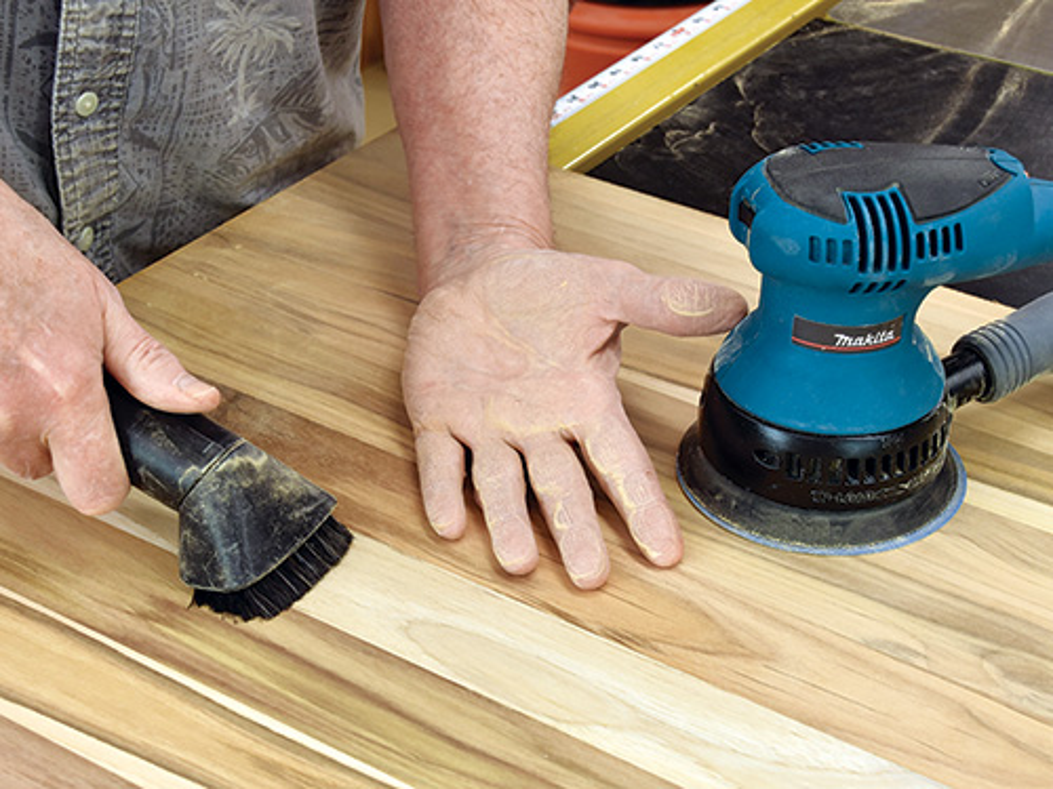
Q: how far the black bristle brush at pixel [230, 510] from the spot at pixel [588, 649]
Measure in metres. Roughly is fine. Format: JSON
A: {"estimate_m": 0.15}
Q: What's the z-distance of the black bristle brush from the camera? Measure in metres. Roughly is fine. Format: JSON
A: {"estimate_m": 0.74}
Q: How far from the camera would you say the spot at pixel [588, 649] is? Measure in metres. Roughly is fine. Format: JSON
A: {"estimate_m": 0.74}
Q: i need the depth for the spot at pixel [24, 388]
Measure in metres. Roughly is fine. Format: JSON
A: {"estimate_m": 0.73}
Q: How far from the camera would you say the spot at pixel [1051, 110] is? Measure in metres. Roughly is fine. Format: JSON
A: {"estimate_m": 1.11}
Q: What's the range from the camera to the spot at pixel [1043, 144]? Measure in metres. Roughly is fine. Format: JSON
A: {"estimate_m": 1.06}
